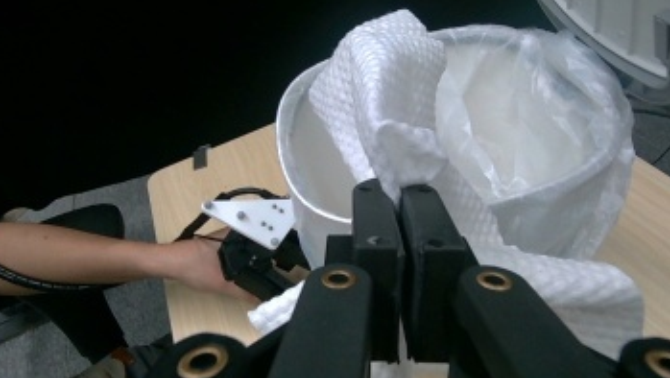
pixel (342, 22) distance to camera	1.30 m
pixel (335, 194) distance to camera	0.36 m
pixel (461, 269) distance to camera	0.07 m
pixel (0, 317) distance to camera	1.33 m
pixel (177, 210) distance to camera	0.59 m
pixel (118, 192) distance to camera	1.63 m
pixel (0, 317) distance from pixel (461, 269)	1.68 m
measured depth of pixel (164, 325)	1.24 m
